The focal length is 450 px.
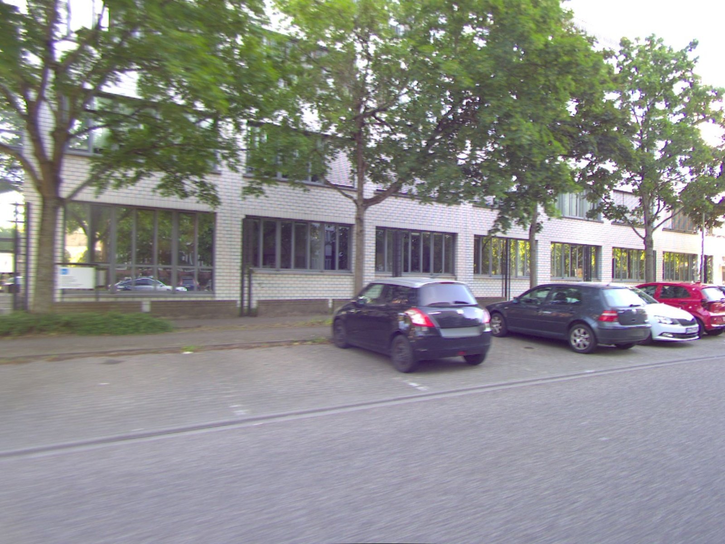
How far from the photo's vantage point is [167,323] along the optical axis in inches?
415

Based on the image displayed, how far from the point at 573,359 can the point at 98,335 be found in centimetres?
936

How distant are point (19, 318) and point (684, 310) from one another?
49.6 feet

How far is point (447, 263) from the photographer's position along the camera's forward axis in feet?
76.1

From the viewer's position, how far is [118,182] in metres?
13.6

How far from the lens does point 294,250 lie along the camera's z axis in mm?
21649

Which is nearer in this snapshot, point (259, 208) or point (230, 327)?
point (230, 327)

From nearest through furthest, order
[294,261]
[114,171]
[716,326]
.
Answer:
[716,326]
[114,171]
[294,261]

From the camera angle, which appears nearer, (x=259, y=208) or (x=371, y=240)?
(x=259, y=208)

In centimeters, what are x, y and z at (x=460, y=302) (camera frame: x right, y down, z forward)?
(163, 48, 732)

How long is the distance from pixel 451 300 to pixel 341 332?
2863 millimetres

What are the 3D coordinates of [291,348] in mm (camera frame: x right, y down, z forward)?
(-1376, 1436, 8785)

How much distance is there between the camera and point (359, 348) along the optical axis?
8903mm

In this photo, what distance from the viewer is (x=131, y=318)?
10.3m

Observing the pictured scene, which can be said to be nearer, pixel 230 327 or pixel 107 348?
pixel 107 348

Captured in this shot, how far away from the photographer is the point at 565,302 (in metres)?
9.72

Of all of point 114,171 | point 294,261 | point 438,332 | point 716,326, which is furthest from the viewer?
point 294,261

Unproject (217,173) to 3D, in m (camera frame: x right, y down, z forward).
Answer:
(-5.33, -3.47, 16.79)

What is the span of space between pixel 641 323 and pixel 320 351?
685cm

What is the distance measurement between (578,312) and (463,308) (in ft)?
12.0

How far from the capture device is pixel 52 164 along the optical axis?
32.8 ft

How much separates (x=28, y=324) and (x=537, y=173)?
452 inches

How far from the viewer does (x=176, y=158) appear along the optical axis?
14.4 m
